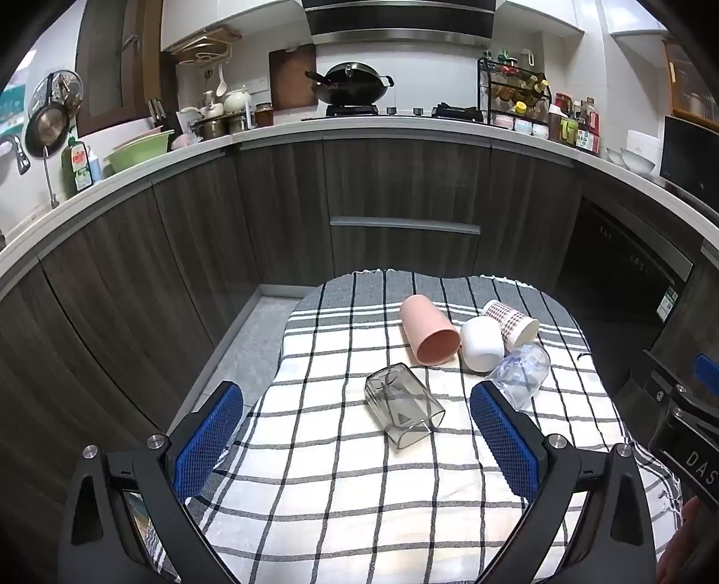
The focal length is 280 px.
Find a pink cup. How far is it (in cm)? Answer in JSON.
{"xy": [429, 330], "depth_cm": 37.7}
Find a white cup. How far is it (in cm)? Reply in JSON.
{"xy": [482, 344], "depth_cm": 36.6}
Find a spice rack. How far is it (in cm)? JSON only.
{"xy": [512, 92], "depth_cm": 86.6}
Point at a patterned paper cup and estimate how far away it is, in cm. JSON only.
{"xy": [512, 321], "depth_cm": 39.1}
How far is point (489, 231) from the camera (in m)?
0.96
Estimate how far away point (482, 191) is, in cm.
87.1
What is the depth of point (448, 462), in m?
0.29
